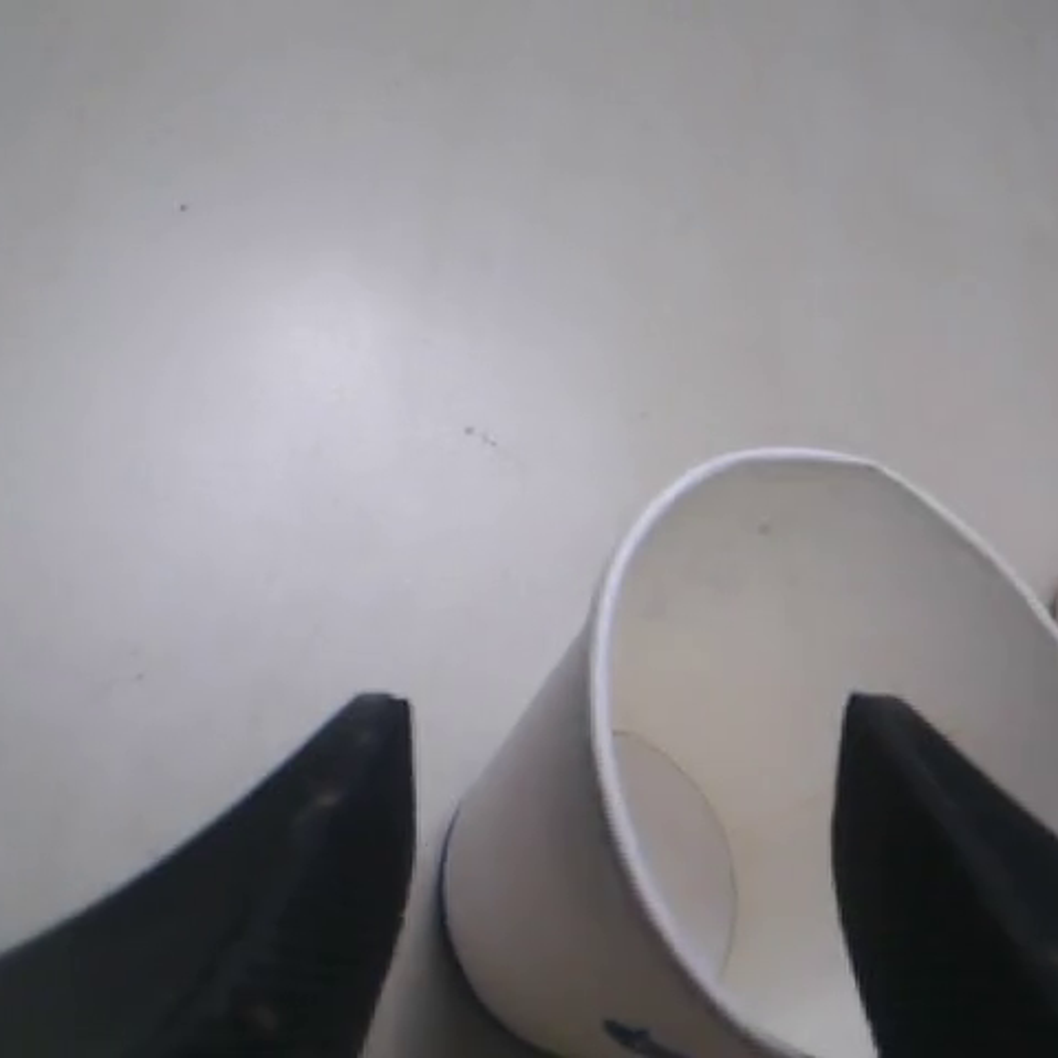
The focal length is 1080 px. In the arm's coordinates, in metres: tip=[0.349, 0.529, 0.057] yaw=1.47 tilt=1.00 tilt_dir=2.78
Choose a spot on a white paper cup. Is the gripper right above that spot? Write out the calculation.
White paper cup: pixel (642, 893)
Where the gripper would land: (503, 872)
Gap right in the image: about -0.003 m
Gap up in the image: about -0.016 m
Image right, in the arm's axes = (cos(yaw), sin(yaw)) = (cos(1.47), sin(1.47)) = (0.101, 0.995)
Image up, in the arm's axes = (-sin(yaw), cos(yaw)) = (-0.995, 0.101)
Move = gap right * image right + gap up * image up = -0.003 * (0.101, 0.995) + (-0.016) * (-0.995, 0.101) = (0.016, -0.005) m
Goal = tip + move = (0.349, 0.529) + (0.016, -0.005) = (0.365, 0.524) m
Distance to move = sqrt(0.016^2 + (-0.005)^2) = 0.017 m
Lined up (within 0.02 m)? 0.017 < 0.02, so yes
